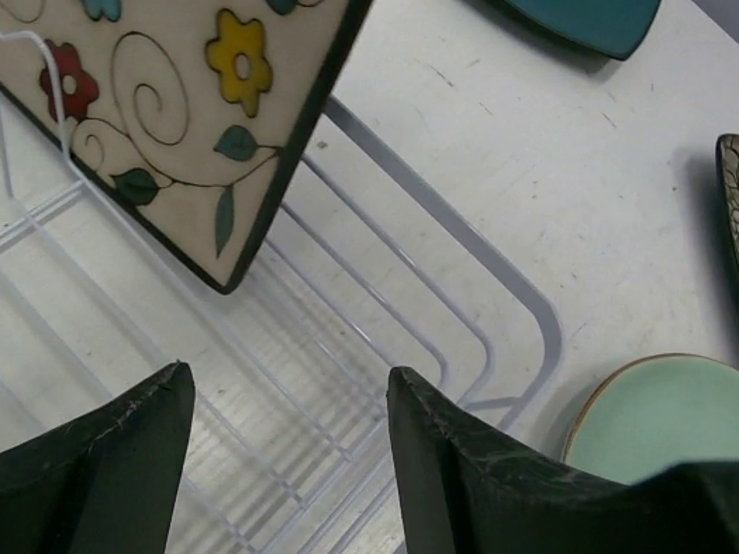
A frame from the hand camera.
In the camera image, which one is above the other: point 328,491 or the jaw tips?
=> the jaw tips
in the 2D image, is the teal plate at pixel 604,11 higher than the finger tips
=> yes
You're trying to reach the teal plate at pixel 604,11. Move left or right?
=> right
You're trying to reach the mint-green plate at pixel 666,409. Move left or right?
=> right
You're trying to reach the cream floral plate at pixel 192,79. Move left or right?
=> left
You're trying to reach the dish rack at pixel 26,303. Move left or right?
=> left
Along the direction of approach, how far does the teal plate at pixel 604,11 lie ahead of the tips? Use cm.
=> 37 centimeters
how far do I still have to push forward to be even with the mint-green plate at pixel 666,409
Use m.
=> 0.09 meters
